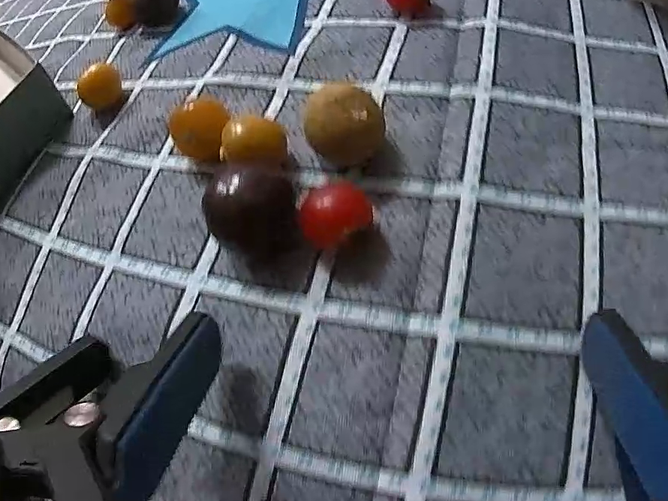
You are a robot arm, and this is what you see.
Operator: With +z pointing forward from the camera, does the blue star at <254, 0> have the greater z coordinate compared with the red cherry tomato at <338, 209>? Return JSON.
Robot: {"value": "yes"}
Operator: If a depth cutoff kept only the closer of the tan round fruit at <342, 118> and the blue star at <254, 0>, would the tan round fruit at <342, 118> be cut out? Return JSON.
Robot: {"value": "no"}
